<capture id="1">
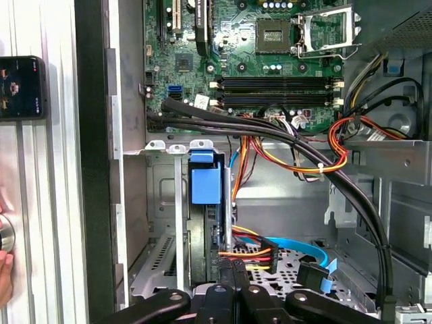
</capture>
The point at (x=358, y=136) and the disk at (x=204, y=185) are 22.3 cm apart.
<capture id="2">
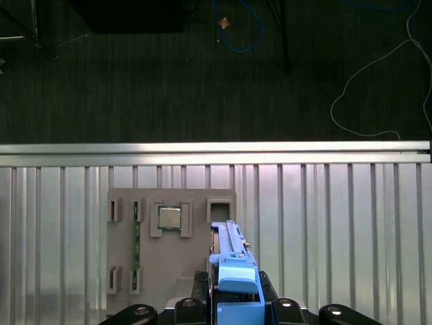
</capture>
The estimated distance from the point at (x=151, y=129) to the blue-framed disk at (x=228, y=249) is 117.7 cm.
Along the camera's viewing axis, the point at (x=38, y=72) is 126.7 cm out.
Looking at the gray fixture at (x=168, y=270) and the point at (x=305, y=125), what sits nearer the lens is the gray fixture at (x=168, y=270).
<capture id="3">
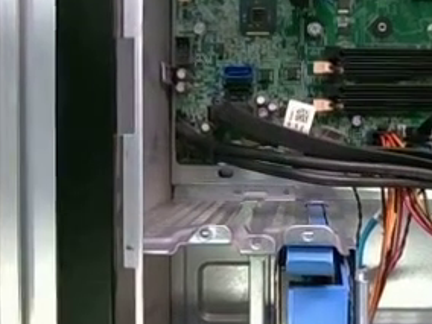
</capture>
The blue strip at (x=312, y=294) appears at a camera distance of 20.8 cm.
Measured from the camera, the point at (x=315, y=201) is 33.7 cm away.
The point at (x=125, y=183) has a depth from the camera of 20.4 cm.
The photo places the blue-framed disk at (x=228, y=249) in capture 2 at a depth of 15.1 cm.
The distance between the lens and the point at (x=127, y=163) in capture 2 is 44.3 cm.
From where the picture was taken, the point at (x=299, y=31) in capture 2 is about 131.9 cm away.
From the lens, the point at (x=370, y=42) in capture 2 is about 132.9 cm away.
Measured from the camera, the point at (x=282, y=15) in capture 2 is 117.5 cm away.
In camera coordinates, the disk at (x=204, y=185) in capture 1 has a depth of 19.9 cm.
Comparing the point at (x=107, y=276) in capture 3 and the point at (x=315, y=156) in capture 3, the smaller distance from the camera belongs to the point at (x=107, y=276) in capture 3.
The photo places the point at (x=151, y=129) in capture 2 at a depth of 126.9 cm.
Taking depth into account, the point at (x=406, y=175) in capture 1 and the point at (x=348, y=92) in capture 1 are 15.0 cm apart.
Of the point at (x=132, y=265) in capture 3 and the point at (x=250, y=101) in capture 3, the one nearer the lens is the point at (x=132, y=265) in capture 3.
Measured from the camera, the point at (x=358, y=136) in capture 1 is 32.1 cm away.
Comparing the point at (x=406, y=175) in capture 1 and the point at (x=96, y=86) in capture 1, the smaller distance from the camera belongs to the point at (x=96, y=86) in capture 1.
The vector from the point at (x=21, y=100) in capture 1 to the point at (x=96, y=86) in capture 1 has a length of 23.5 cm.
